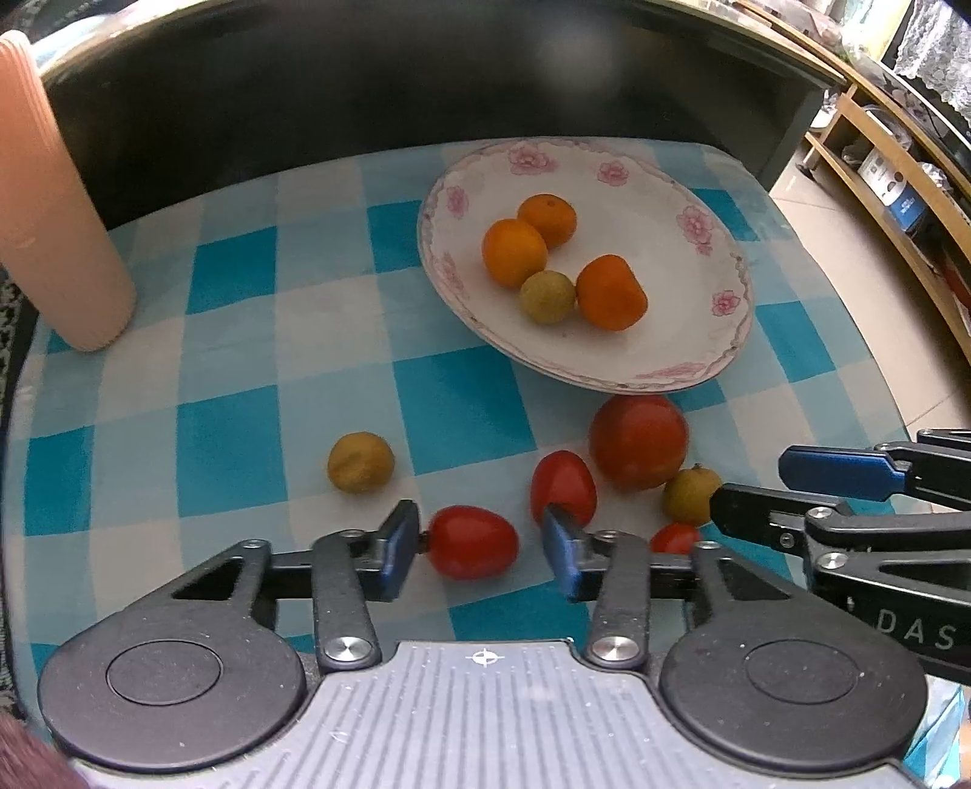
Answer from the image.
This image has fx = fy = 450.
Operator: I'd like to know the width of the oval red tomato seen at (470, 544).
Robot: Somewhere near 31 millimeters.
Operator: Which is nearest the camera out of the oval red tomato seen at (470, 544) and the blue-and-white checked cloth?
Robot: Closer: the oval red tomato
